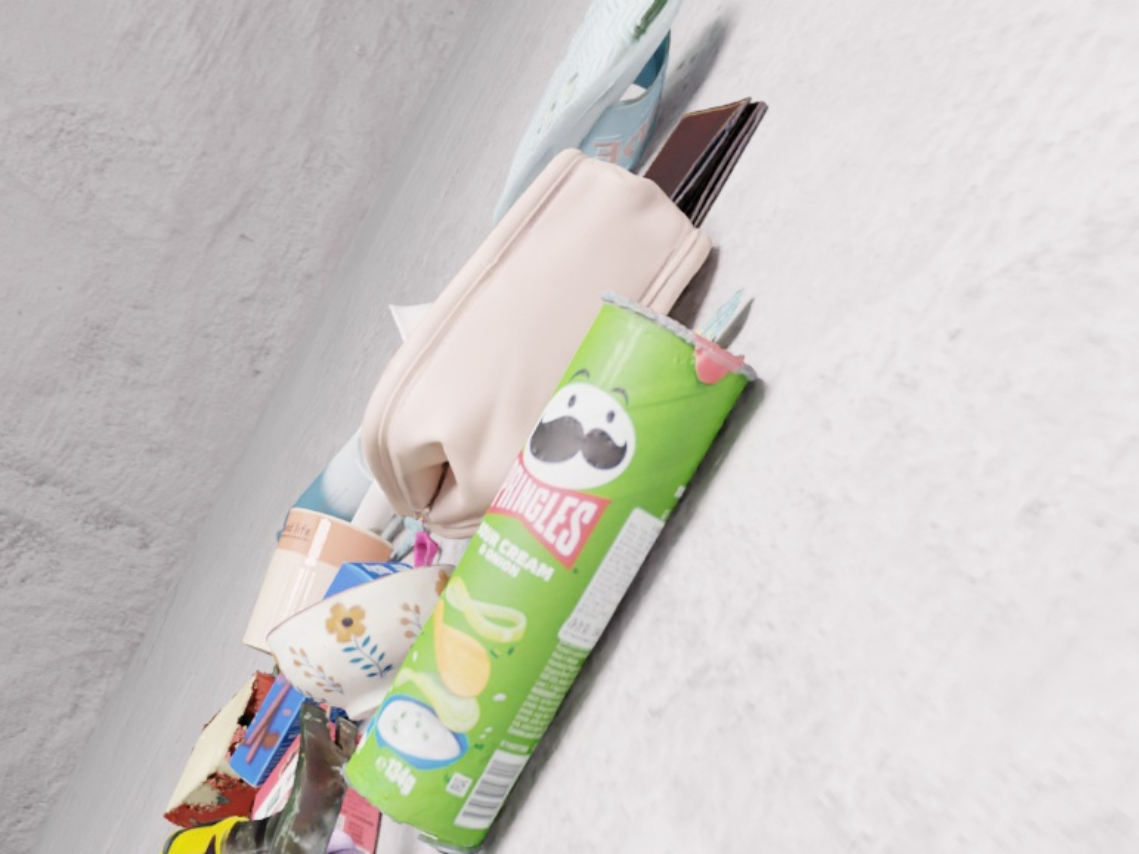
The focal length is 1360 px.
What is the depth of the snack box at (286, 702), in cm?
87.3
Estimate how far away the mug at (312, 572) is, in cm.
101.0
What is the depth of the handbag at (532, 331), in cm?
73.2
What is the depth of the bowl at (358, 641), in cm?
75.0
